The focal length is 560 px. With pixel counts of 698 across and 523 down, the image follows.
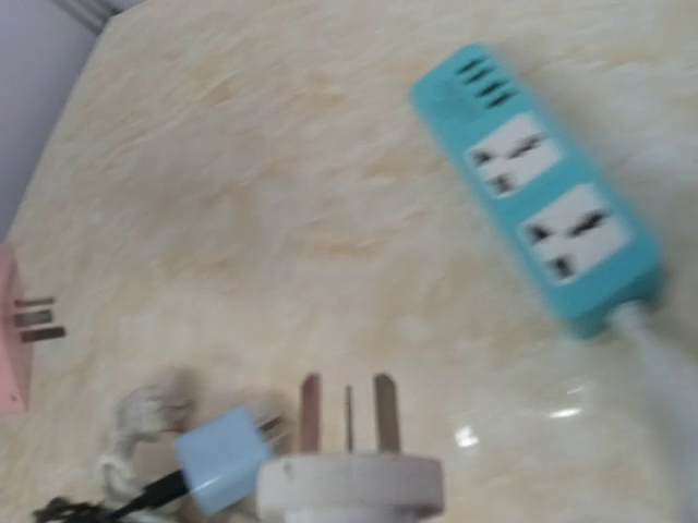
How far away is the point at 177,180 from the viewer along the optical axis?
0.437 meters

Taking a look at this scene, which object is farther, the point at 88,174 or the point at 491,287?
the point at 88,174

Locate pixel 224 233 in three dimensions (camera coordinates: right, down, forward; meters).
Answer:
(-0.083, -0.020, 0.379)

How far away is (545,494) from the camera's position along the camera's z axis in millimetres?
210

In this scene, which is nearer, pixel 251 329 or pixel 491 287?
pixel 491 287

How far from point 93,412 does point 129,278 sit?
0.354 feet

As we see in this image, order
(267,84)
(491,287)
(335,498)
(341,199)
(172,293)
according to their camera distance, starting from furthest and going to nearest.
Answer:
(267,84) → (172,293) → (341,199) → (491,287) → (335,498)

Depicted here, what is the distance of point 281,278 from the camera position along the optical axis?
0.334 metres

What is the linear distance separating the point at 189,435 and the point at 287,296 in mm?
98

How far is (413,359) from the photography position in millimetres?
266

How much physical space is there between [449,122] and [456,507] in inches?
7.11

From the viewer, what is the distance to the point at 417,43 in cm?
34.6

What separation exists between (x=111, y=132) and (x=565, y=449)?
513mm

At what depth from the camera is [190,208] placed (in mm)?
412

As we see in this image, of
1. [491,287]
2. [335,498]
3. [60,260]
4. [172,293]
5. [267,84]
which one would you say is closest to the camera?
[335,498]

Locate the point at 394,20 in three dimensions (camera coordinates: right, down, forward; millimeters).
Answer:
(35, -168, 368)

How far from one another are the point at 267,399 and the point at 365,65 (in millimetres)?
225

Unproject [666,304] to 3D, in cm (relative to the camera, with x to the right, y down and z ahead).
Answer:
(13.4, 1.8, 21.0)

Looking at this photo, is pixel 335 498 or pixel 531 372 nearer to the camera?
pixel 335 498

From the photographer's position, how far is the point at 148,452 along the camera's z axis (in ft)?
1.124

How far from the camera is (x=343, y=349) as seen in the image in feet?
0.954

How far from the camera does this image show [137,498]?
0.856 ft

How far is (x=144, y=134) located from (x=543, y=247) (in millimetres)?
407
